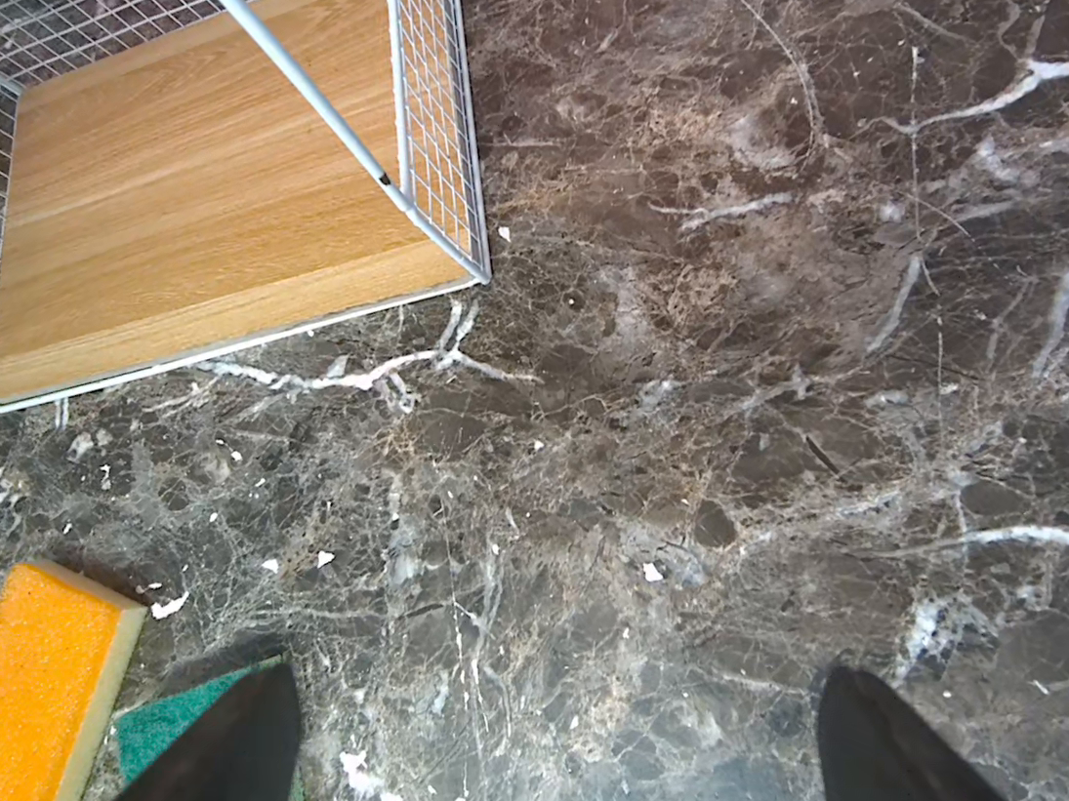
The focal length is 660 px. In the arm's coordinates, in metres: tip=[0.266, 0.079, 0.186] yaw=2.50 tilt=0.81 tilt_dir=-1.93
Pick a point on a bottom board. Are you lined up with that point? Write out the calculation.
Bottom board: pixel (190, 164)
Spot straight below the gripper: (681, 609)
Error right in the image ≈ -0.257 m
Error up in the image ≈ 0.211 m
Image right, in the arm's axes = (cos(yaw), sin(yaw)) = (cos(2.50), sin(2.50)) = (-0.801, 0.598)
Image up, in the arm's axes = (-sin(yaw), cos(yaw)) = (-0.598, -0.801)
Move = error right × image right + error up × image up = -0.257 × (-0.801, 0.598) + 0.211 × (-0.598, -0.801) = (0.080, -0.323) m
New position = tip + move = (0.266, 0.079) + (0.080, -0.323) = (0.346, -0.244) m
Distance to move = √(0.080² + (-0.323)²) = 0.333 m
Lined up (within 0.02 m)? 0.333 ≥ 0.02, so no
